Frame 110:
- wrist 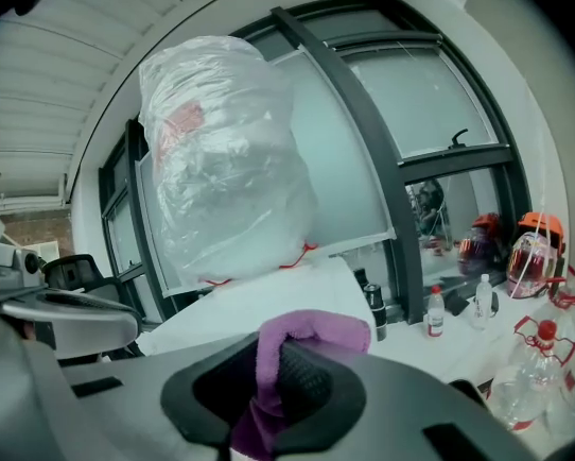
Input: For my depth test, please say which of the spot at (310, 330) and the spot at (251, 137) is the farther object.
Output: spot at (251, 137)
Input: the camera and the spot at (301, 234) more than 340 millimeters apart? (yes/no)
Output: no
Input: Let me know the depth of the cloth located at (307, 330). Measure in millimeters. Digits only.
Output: 84
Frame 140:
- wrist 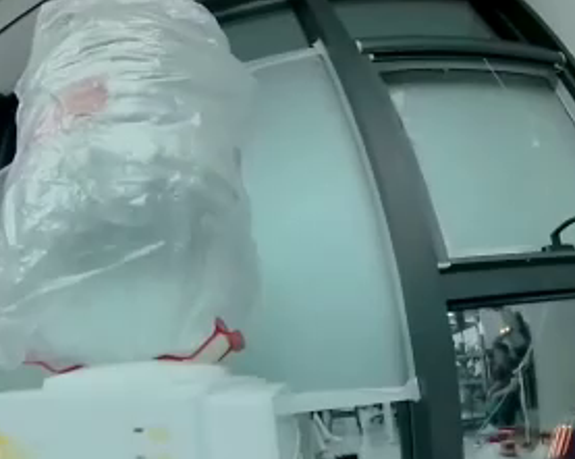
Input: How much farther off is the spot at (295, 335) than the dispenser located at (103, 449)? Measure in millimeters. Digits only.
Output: 670
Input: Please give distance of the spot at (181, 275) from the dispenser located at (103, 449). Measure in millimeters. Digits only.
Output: 141
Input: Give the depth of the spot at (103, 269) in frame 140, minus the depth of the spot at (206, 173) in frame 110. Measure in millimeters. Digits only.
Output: 33
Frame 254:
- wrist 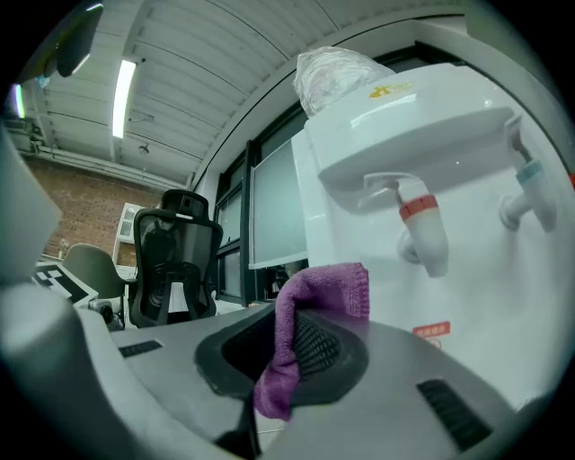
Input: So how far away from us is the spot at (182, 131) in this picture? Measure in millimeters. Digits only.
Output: 1507
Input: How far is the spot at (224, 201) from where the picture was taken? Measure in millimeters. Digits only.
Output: 1946
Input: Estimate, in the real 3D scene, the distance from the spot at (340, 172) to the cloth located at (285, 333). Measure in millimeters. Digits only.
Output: 149
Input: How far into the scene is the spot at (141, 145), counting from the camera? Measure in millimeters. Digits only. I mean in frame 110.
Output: 1113
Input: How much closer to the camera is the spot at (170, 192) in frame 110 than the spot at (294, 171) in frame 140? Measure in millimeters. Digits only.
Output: 819
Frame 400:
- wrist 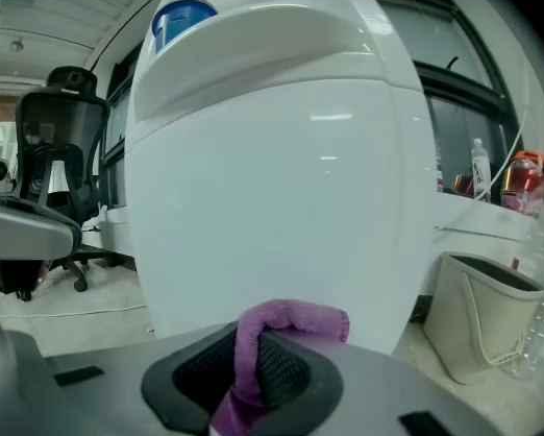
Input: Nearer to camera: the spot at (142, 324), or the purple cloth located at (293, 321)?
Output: purple cloth located at (293, 321)
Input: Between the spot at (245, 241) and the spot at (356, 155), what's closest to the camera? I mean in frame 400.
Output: spot at (356, 155)
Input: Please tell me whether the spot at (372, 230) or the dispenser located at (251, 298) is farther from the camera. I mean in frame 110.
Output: spot at (372, 230)
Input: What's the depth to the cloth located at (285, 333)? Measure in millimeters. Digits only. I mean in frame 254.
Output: 87
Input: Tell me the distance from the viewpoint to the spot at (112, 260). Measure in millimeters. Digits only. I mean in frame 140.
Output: 198
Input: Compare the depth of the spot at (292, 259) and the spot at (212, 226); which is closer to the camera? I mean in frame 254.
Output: spot at (212, 226)
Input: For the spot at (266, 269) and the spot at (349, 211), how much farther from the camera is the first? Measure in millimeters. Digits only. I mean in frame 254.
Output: 1144
